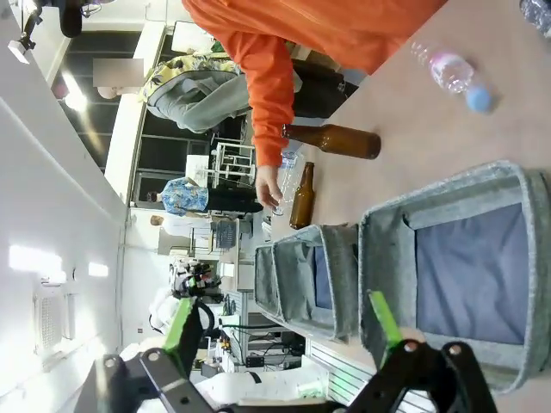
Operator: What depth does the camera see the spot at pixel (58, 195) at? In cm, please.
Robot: The depth is 265.8cm.
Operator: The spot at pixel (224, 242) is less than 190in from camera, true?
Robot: yes
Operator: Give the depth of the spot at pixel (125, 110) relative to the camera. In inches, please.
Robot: Its depth is about 219.0in.
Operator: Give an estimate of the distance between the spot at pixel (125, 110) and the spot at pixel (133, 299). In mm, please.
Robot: ~3742mm
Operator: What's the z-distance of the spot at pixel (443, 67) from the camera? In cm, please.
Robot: About 33.5cm from the camera.
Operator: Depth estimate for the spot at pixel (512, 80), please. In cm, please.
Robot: It's about 27.8cm away.
